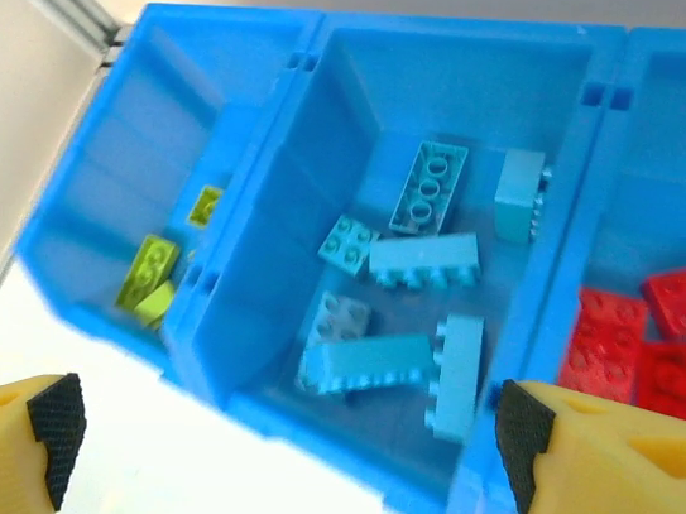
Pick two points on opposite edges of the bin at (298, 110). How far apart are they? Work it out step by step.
Real size ~ 24.7 cm
Opposite edges: (250, 427), (483, 21)
Size in the image = sqrt((483 - 250)**2 + (427 - 21)**2) = 468 px
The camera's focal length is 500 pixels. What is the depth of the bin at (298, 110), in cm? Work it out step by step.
Depth = focal length * real size / size in the image = 500 * 24.7 / 468 = 26.4 cm
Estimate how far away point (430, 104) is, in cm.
30.8
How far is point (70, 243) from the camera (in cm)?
35.0
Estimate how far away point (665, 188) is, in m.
0.280
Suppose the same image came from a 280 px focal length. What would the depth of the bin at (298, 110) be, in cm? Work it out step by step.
Depth = focal length * real size / size in the image = 280 * 24.7 / 468 = 14.8 cm
